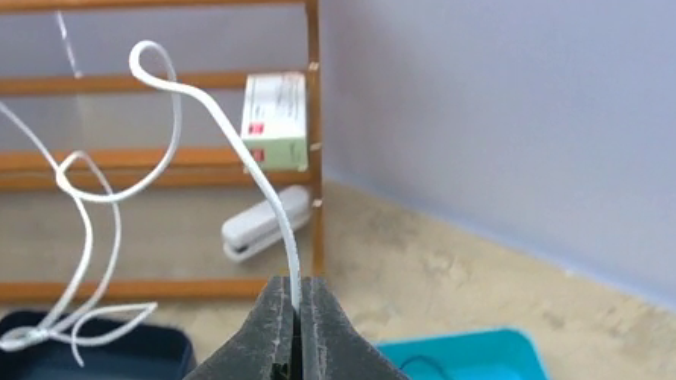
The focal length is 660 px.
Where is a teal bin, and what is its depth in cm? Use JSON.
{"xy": [477, 368], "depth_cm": 60.5}
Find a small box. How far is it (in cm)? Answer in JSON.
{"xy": [271, 133], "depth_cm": 55.1}
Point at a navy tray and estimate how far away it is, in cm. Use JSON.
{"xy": [132, 370], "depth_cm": 61.9}
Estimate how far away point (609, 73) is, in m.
0.54
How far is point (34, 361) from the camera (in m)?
0.63
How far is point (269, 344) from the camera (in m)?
0.10
